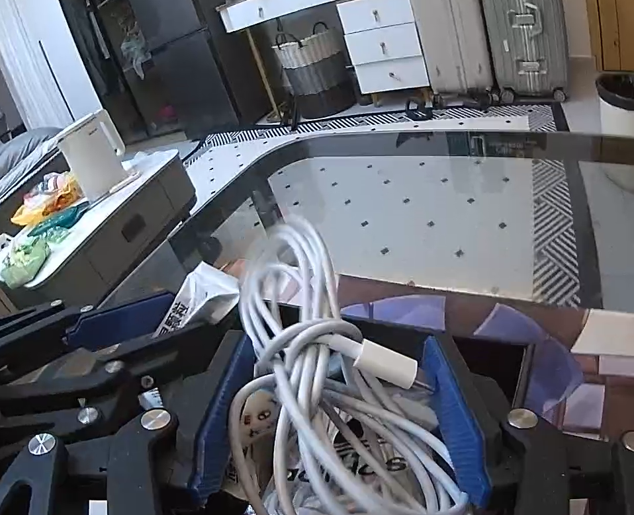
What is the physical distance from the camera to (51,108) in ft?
9.134

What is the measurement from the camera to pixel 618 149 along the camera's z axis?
36.3cm

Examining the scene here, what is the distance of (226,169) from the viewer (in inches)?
73.82

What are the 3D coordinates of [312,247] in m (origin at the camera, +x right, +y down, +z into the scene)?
(-0.002, -0.003, 0.134)

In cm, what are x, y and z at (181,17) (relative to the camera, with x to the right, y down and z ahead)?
(-77.4, -132.2, 188.5)

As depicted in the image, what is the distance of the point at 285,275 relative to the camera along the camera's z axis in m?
0.147

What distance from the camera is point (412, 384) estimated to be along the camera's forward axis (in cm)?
10.2

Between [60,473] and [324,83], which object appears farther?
[324,83]

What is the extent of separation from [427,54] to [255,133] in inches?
40.43

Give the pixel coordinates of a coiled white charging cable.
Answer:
(319, 366)

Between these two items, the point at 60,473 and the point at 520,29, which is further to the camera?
the point at 520,29

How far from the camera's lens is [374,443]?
4.54 inches

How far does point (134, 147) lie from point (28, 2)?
170.0 centimetres

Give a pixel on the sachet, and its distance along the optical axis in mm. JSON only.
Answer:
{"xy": [201, 293], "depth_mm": 183}

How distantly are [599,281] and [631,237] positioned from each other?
0.071 meters

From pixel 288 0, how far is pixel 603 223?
1870 mm

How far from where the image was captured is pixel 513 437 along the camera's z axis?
0.230 ft

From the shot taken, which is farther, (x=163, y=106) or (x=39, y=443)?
(x=163, y=106)

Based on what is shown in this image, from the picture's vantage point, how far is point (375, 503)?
3.23 inches
